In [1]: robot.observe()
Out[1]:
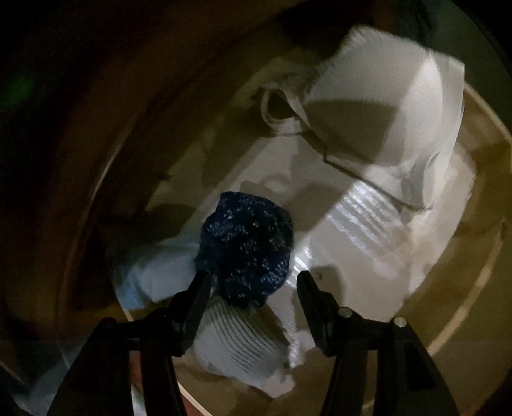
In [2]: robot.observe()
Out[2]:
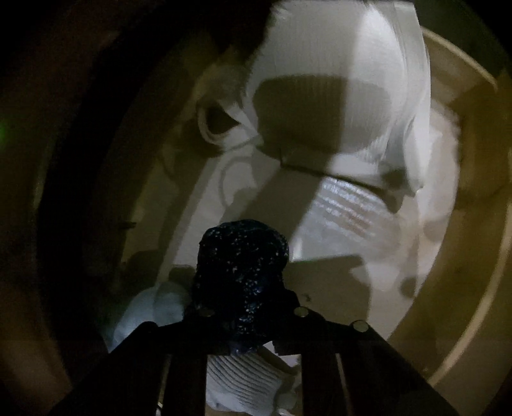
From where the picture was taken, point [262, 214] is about 5.0 inches away.
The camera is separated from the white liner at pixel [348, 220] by 4.3 inches.
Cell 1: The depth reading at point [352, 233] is 4.9 inches.
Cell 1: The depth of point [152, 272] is 5.2 inches.
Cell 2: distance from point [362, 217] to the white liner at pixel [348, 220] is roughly 0.4 inches
